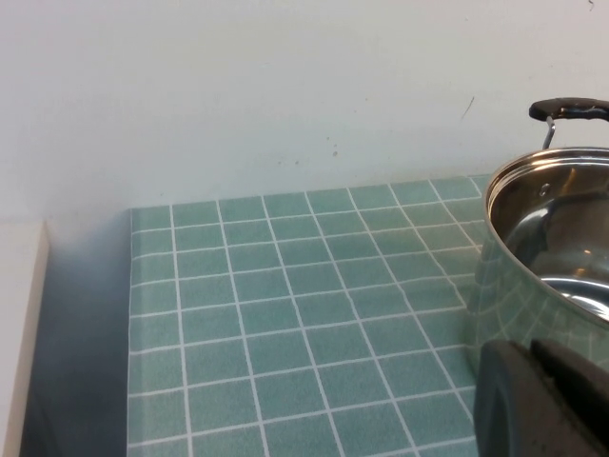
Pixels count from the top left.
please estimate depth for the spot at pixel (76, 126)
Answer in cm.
57.9 cm
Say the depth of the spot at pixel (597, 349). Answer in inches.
13.5 in
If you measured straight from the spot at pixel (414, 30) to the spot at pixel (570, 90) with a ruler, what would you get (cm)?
22.3 cm
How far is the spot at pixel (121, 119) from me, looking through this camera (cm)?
58.5 cm
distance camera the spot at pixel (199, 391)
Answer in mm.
442 mm
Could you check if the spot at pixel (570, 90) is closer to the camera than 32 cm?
No
